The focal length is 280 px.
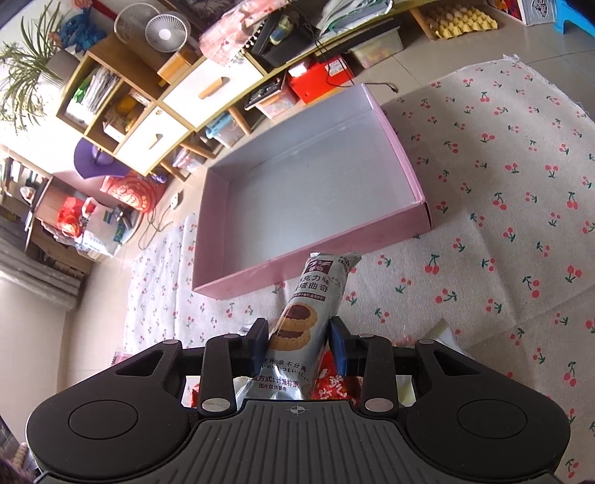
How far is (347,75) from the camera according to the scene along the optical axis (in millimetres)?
850

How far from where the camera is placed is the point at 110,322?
1364 millimetres

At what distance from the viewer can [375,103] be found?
0.252 meters

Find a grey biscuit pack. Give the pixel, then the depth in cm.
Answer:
[305,317], 12.0 cm

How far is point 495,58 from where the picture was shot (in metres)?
0.558

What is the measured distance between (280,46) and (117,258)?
5.221 feet

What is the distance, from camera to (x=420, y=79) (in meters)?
0.694

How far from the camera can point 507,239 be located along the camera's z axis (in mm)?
176

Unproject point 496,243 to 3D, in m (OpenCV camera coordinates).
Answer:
(0.158, -0.011, 0.181)

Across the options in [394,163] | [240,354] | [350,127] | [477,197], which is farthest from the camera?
[350,127]

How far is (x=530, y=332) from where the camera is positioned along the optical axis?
0.467 ft

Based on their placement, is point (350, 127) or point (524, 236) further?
point (350, 127)

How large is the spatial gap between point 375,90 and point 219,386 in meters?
0.973

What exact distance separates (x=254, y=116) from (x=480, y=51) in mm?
948

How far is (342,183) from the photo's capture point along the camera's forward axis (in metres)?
0.292

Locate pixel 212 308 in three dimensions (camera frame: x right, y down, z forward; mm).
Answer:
(-105, 64, 325)

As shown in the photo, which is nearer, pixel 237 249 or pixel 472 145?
pixel 472 145

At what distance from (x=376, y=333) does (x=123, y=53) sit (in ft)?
4.103
